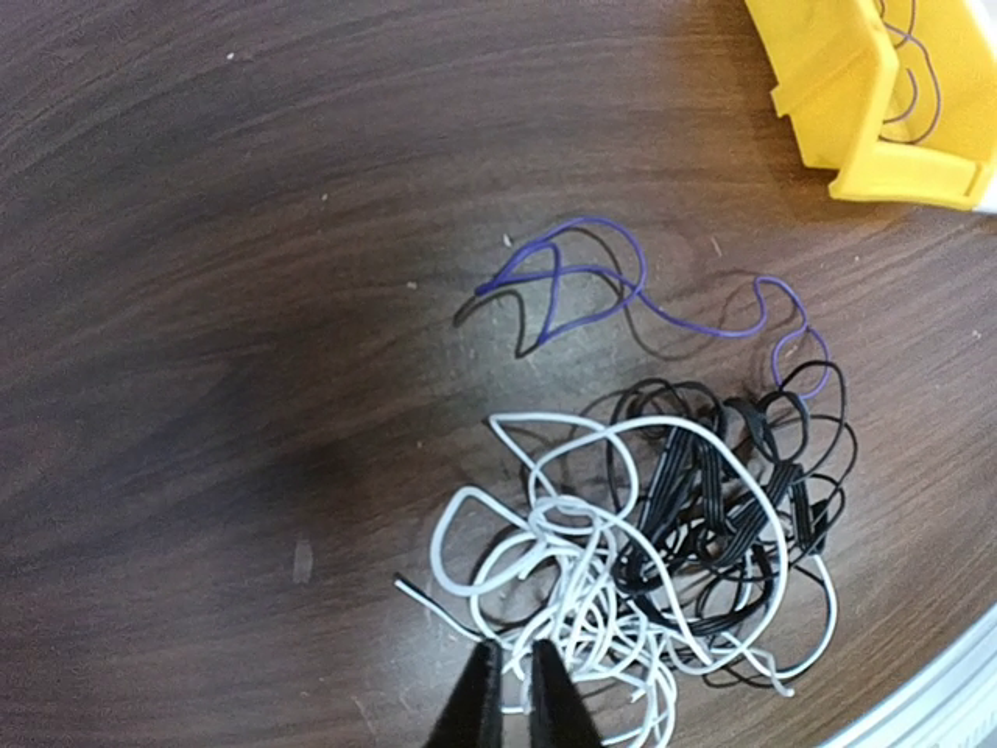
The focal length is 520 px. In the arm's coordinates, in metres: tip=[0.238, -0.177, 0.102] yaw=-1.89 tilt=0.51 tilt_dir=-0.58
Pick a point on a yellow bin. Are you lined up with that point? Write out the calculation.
Yellow bin: pixel (905, 133)
Where the gripper would land: (480, 552)
Gap right in the picture: about 0.241 m
Gap up in the picture: about 0.213 m
Picture right, in the arm's axes = (cos(yaw), sin(yaw)) = (cos(-1.89), sin(-1.89)) = (-0.314, -0.949)
Picture up, in the arm's axes = (-sin(yaw), cos(yaw)) = (0.949, -0.314)
Move = gap right * picture right + gap up * picture up = 0.241 * (-0.314, -0.949) + 0.213 * (0.949, -0.314) = (0.126, -0.296) m
New position = tip + move = (0.238, -0.177) + (0.126, -0.296) = (0.364, -0.473) m
Length of the move = sqrt(0.126^2 + (-0.296)^2) = 0.322 m
Lined up (within 0.02 m)? 0.322 >= 0.02, so no
